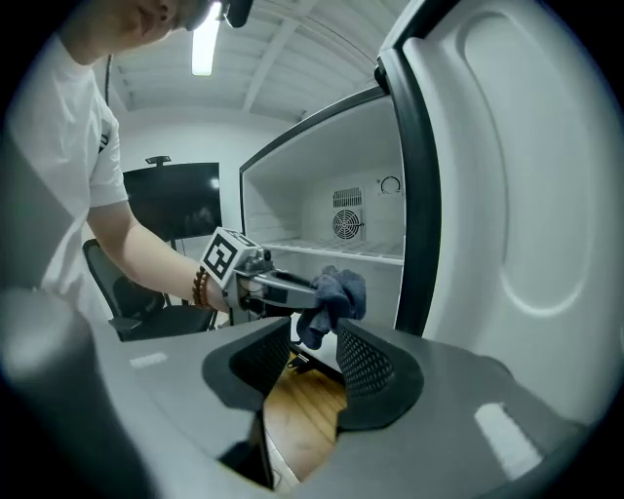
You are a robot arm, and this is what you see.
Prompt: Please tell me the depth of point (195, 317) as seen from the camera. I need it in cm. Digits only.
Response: 74.8

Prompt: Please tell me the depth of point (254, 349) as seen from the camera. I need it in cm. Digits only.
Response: 6.1

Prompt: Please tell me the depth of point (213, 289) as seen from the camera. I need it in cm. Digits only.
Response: 19.8

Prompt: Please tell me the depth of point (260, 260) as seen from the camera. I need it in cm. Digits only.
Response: 23.0

